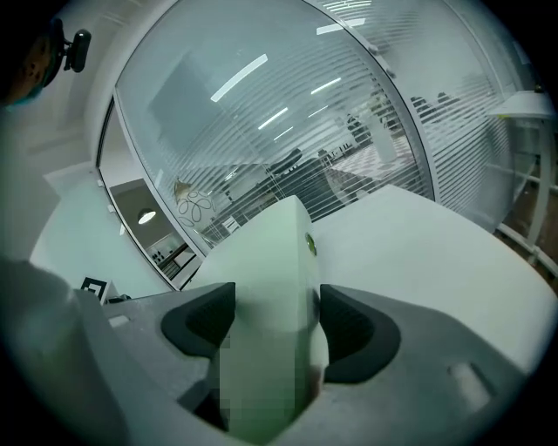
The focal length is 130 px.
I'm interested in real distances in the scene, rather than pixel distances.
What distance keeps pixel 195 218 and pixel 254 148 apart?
289 mm

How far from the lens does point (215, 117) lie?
1.203ft

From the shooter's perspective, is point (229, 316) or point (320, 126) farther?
point (320, 126)

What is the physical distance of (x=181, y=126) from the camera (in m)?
0.392

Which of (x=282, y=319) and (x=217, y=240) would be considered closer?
(x=282, y=319)

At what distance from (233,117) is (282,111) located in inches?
6.59

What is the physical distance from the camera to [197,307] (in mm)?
50

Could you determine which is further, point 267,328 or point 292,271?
point 292,271

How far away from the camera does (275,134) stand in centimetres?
37.1

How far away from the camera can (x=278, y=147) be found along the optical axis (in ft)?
1.273

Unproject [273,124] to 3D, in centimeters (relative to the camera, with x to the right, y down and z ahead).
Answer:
(-1.5, -30.4, 35.8)

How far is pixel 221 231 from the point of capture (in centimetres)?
55.7

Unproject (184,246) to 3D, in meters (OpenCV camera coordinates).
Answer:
(-1.214, 0.337, 1.480)

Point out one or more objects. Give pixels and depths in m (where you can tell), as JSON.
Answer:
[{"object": "panel", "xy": [275, 253], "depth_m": 0.107}, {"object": "table", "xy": [418, 245]}]

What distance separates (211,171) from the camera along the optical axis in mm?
454

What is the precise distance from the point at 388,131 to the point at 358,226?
1.132 feet

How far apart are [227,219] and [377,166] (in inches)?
23.28

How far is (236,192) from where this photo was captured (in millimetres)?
475
